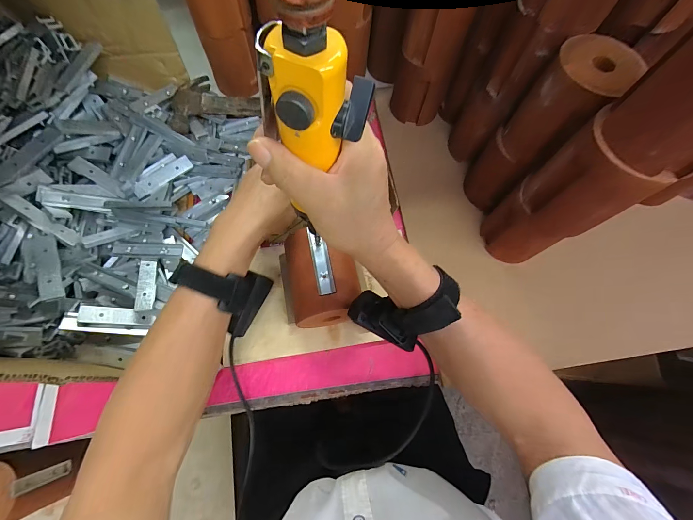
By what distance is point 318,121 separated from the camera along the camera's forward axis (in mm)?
152

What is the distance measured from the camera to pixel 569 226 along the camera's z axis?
30.2 cm

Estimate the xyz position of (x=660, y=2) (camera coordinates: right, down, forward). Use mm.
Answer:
(276, -227, 266)

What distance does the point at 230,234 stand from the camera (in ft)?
0.905

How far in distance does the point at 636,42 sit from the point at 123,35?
1.949 ft

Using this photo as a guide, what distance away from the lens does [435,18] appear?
1.145 ft

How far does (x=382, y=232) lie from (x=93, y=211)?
39.0cm

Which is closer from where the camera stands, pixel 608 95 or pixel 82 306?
pixel 608 95

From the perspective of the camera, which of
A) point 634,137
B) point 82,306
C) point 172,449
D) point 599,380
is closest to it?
point 634,137

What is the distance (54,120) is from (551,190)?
0.563 metres

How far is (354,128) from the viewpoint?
0.162 m

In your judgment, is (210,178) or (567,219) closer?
(567,219)

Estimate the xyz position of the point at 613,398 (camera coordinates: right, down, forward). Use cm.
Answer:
(77.5, 40.1, 87.9)

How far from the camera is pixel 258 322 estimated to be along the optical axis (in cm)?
36.8

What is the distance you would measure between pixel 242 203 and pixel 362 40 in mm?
341

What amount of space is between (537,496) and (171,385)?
0.931 feet

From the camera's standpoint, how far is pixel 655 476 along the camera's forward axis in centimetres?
59.0

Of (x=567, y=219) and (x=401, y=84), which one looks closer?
(x=567, y=219)

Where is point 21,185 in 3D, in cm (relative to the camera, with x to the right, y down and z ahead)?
(-36.5, -8.4, 34.0)

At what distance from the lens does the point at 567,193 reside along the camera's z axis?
0.275 meters

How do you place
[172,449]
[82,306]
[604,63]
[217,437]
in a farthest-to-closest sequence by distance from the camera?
[217,437] > [82,306] > [604,63] > [172,449]

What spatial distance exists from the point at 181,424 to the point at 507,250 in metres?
0.390

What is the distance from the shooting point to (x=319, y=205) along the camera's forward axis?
0.189 metres
